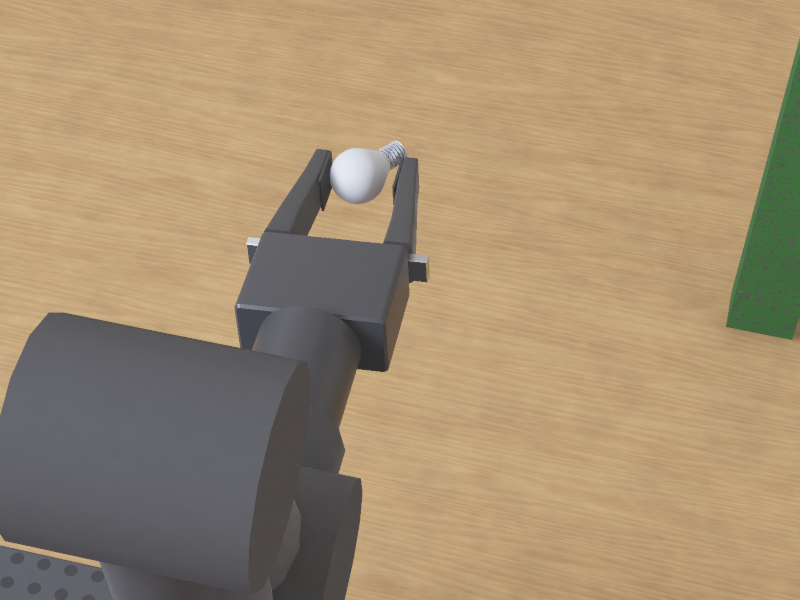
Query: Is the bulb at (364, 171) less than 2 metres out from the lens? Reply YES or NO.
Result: YES.
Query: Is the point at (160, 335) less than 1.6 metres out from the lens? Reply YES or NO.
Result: YES.
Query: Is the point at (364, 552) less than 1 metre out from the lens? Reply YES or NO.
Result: NO.
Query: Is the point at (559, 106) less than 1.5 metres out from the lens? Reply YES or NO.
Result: NO.
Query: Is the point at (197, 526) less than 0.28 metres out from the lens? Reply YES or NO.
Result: NO.
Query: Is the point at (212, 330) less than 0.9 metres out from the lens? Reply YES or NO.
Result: NO.
